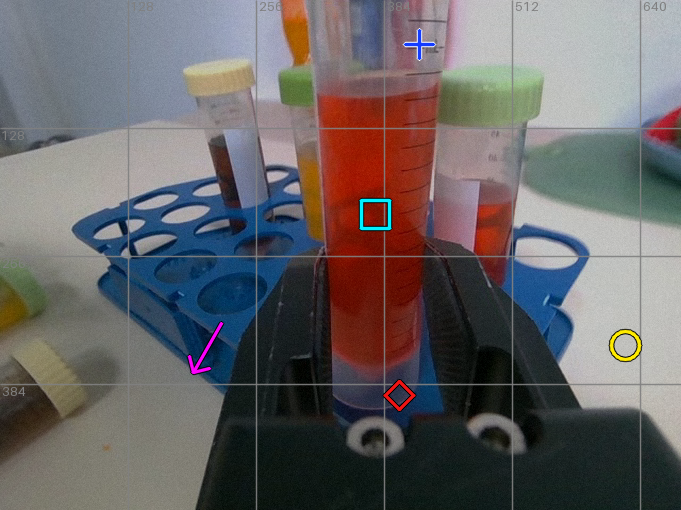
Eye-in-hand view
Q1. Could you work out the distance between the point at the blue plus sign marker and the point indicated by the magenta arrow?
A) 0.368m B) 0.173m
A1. B)

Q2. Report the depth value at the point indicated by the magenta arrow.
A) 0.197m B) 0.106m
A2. A)

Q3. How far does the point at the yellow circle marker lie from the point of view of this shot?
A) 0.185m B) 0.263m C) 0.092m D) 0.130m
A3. A)

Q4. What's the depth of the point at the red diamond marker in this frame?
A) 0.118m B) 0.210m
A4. A)

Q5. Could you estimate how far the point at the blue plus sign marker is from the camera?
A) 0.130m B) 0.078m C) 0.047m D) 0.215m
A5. B)

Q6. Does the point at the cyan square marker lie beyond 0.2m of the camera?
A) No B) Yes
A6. A)

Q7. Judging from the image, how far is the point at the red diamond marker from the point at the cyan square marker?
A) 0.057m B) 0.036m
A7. A)

